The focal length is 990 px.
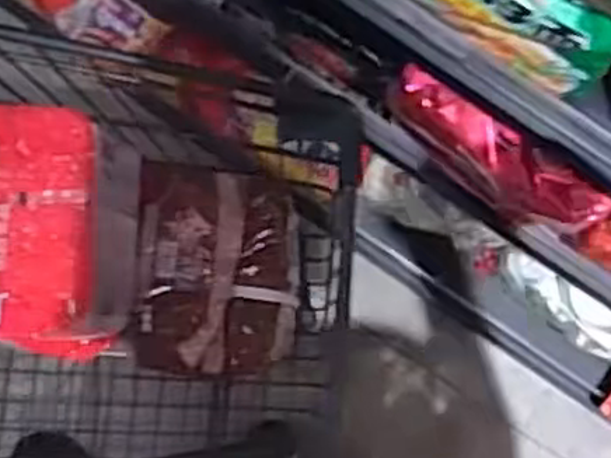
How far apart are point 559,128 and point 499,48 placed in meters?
0.09

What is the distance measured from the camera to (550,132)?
0.74m

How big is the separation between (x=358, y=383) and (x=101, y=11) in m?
0.64

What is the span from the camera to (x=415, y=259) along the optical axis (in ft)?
4.42

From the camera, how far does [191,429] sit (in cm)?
101.3

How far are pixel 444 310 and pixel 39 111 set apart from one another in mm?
773

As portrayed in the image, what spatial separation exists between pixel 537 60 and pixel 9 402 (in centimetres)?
62.9

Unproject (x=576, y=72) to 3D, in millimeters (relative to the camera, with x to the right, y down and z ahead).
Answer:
(188, -109, 675)

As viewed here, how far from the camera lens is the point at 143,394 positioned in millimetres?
990

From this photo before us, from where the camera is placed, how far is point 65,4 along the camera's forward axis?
1.17 m

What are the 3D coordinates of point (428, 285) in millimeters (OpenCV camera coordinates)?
(176, 80, 1403)

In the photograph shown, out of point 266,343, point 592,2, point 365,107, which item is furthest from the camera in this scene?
point 365,107

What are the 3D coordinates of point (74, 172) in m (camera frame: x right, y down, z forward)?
(-0.181, -0.044, 0.789)

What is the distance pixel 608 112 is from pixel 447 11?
15.4 cm

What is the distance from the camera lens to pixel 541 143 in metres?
0.76

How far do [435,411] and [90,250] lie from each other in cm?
77.0

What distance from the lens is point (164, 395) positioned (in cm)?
99.7

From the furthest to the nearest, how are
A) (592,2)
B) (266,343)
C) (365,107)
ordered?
(365,107)
(266,343)
(592,2)

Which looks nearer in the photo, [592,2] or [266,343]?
[592,2]

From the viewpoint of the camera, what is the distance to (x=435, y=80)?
29.79 inches

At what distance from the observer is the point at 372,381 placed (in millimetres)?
1437

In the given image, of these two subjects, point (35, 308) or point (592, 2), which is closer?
point (592, 2)
